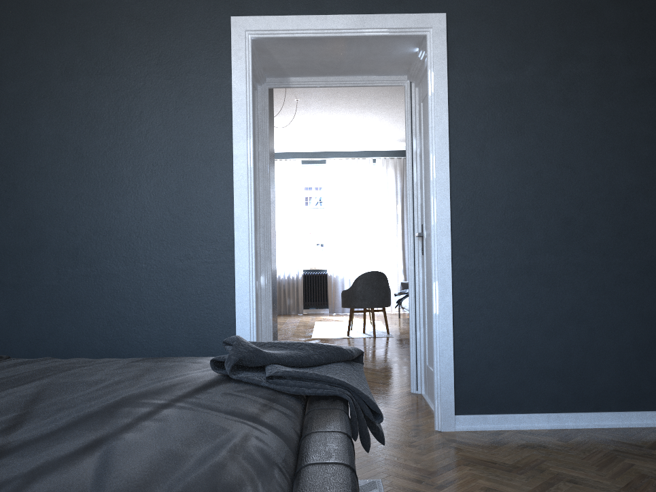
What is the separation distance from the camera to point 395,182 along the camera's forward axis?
10818mm

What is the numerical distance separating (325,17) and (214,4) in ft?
2.03

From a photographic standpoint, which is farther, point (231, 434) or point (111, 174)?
point (111, 174)

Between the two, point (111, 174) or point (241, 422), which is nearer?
point (241, 422)

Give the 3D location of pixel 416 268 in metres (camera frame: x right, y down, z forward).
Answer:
(0.62, 0.15, 4.20)

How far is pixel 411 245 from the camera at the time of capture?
13.9ft

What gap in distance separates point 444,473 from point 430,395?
1274mm

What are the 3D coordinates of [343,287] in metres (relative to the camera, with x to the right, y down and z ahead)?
(0.28, 0.75, 10.76)

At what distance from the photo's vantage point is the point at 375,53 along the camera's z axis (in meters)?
3.78

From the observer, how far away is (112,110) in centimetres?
332

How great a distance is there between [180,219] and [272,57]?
1260 millimetres

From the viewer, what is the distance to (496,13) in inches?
131

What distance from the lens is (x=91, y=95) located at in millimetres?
3325

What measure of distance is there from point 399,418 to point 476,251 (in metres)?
1.09

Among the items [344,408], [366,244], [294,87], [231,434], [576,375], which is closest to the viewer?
[231,434]

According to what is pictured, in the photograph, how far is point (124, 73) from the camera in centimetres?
333

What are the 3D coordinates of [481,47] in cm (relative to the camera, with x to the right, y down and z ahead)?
(85, -110, 333)

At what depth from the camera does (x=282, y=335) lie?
25.3ft

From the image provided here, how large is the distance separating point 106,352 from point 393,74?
8.54 feet

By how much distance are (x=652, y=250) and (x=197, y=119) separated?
2597 mm

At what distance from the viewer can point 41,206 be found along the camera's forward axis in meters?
3.31

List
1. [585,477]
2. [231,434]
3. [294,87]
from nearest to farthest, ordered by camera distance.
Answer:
[231,434] → [585,477] → [294,87]

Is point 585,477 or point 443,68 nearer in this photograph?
point 585,477
